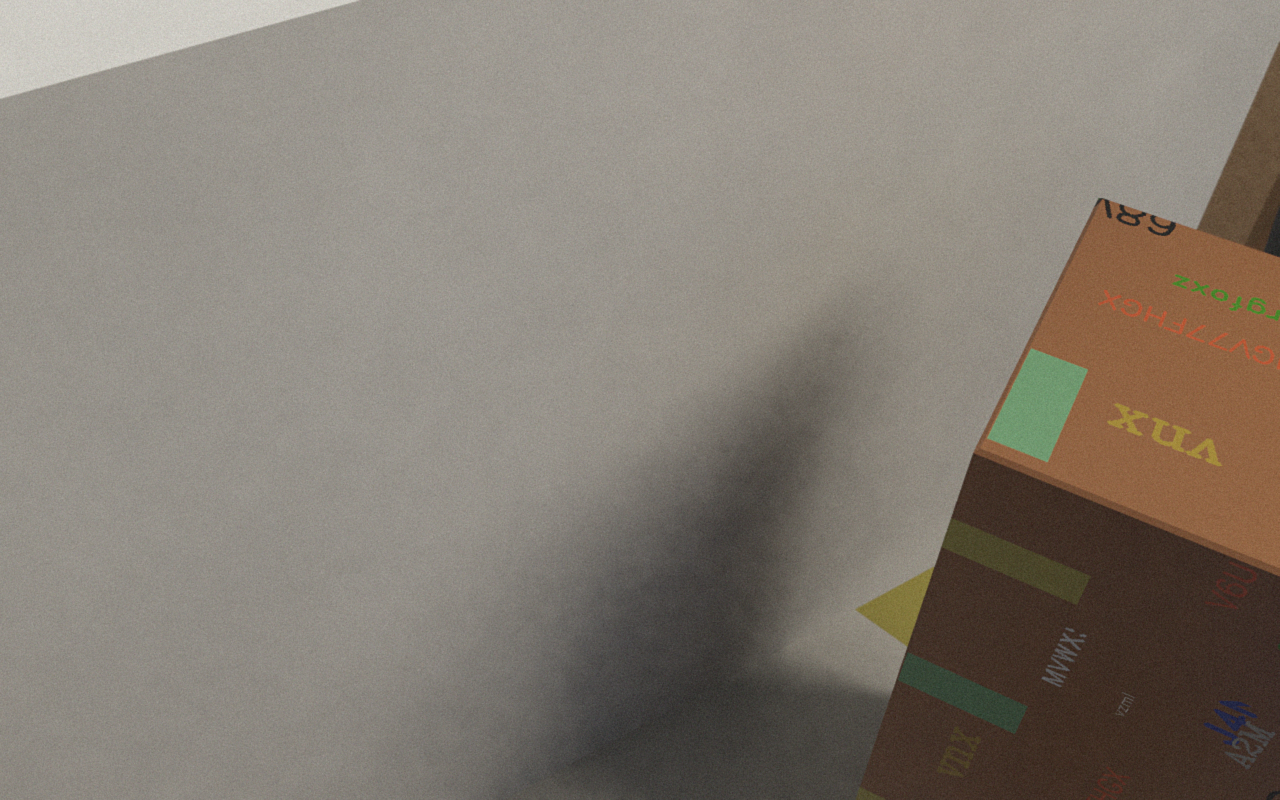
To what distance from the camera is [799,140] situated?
266mm

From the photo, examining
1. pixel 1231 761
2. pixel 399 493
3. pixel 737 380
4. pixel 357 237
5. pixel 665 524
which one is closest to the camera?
pixel 357 237

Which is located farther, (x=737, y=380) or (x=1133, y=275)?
(x=737, y=380)

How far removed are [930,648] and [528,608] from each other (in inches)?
3.98

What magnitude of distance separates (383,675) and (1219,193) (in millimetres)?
1545

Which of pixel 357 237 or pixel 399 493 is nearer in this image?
pixel 357 237

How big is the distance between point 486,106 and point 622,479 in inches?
4.48

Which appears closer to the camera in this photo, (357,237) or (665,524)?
(357,237)

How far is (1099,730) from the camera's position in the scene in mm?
255

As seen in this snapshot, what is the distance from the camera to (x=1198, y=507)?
0.218 metres

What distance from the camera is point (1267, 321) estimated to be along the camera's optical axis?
248 millimetres

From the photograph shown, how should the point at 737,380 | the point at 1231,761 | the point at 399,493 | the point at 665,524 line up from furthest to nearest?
1. the point at 665,524
2. the point at 737,380
3. the point at 399,493
4. the point at 1231,761

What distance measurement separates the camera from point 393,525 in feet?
0.901

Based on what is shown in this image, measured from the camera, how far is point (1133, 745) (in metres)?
0.253

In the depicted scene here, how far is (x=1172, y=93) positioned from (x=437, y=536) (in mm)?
203

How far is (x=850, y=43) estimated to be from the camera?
25.6cm

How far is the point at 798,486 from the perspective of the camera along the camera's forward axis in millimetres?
358

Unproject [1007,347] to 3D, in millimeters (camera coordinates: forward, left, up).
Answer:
(372, -98, 14)

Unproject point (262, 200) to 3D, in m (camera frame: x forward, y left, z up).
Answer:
(0.206, 0.056, 0.030)

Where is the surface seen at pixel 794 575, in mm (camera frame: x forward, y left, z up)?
(391, -44, -50)

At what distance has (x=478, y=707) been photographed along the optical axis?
1.119ft

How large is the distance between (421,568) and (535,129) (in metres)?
0.105

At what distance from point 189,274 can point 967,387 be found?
0.229 meters
